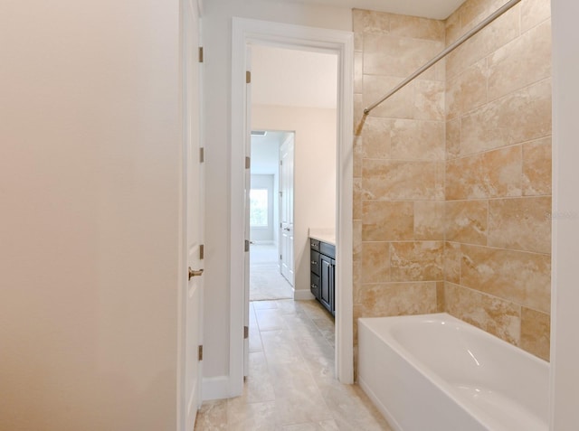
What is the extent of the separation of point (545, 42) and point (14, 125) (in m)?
2.28

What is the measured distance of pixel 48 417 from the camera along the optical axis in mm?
1000

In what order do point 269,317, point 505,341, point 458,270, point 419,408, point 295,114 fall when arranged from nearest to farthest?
point 419,408 < point 505,341 < point 458,270 < point 269,317 < point 295,114

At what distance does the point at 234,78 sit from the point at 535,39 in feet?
5.37

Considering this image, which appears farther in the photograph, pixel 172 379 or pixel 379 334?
pixel 379 334

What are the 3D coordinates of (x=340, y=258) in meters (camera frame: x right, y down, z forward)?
(0.35, 0.30, 2.07)

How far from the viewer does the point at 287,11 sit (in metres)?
1.98

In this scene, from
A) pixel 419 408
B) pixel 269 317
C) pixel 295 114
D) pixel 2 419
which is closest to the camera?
pixel 2 419

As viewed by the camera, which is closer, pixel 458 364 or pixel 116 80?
pixel 116 80

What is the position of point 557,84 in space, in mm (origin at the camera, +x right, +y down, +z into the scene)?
(602, -294, 677)

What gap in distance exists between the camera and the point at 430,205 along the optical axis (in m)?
2.17

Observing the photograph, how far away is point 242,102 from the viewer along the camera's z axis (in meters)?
1.91

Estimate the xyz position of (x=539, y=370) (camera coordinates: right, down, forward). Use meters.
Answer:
(1.23, 0.77, 1.49)

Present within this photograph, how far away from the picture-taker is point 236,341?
192 cm

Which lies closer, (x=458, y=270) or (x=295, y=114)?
(x=458, y=270)

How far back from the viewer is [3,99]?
0.95m

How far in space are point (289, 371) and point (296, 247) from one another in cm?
207

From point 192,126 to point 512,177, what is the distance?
1.75 m

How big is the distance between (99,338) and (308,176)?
3.43 metres

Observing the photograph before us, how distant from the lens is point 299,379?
214cm

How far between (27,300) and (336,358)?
6.01 feet

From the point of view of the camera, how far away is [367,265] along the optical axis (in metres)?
2.10

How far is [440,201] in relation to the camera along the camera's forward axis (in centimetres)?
218
